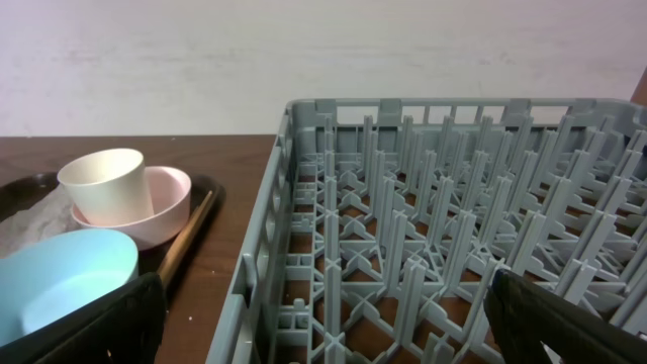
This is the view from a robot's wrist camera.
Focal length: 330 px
The distance from the gripper fingertips to the chopstick near column 187, row 238 is what? Answer: 283 millimetres
